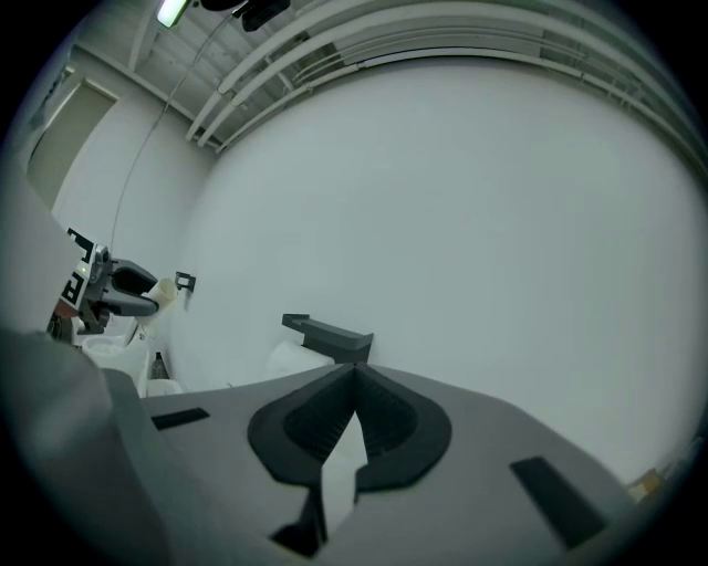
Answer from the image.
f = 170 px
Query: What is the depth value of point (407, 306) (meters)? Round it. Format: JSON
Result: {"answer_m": 0.33}
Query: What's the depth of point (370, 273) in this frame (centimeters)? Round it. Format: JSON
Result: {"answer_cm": 37}
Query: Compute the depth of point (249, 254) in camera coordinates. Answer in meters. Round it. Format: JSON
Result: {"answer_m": 0.58}
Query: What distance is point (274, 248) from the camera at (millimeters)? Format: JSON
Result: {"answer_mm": 522}
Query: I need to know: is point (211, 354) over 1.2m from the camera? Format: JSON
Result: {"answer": false}
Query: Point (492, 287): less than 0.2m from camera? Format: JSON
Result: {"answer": false}
